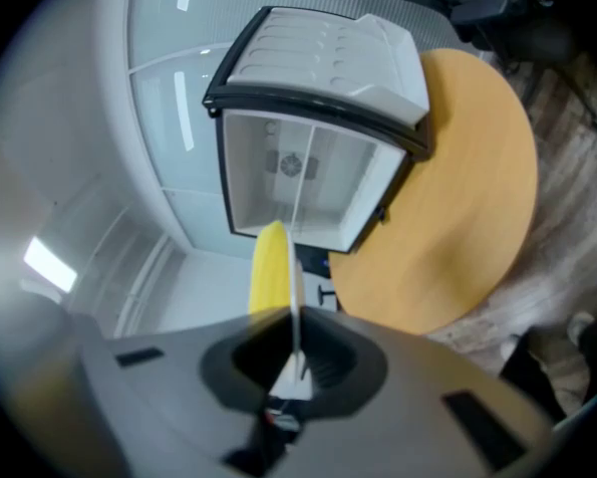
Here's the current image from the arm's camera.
How far off is the corn at (267, 272) from whoever took this picture in inches? Digits only.
=> 5.2
What's the as-the-crow-flies distance from the corn at (267, 272) to the spot at pixel (340, 210) in inches? Digits only.
=> 22.6
Depth to the spot at pixel (396, 160), please. [inches] Digits only.
=> 11.7
Which is the more distant of the spot at pixel (193, 133) and the spot at pixel (341, 178)?
=> spot at pixel (193, 133)
What distance is the spot at pixel (419, 139) from the camera at in inches? Digits only.
=> 8.7
Give me the range from the camera to the spot at pixel (405, 298). [inches] Digits only.
=> 11.1
distance from the spot at pixel (176, 283) to the spot at pixel (396, 160) in inches? Digits only.
=> 108.8
